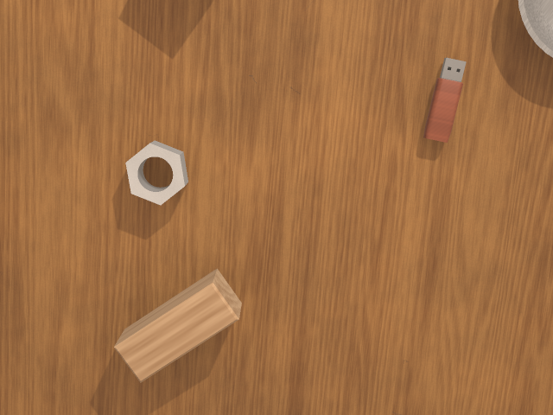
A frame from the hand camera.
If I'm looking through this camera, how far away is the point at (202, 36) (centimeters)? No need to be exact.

Approx. 41 centimeters.

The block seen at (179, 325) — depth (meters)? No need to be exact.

Approx. 0.41 meters.

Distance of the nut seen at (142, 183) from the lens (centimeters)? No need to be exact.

Approx. 41 centimeters.

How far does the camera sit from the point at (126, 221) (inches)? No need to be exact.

Approx. 17 inches.

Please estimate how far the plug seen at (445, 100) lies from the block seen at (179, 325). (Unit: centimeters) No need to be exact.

Approx. 20 centimeters.

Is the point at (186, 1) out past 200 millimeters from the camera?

Yes.

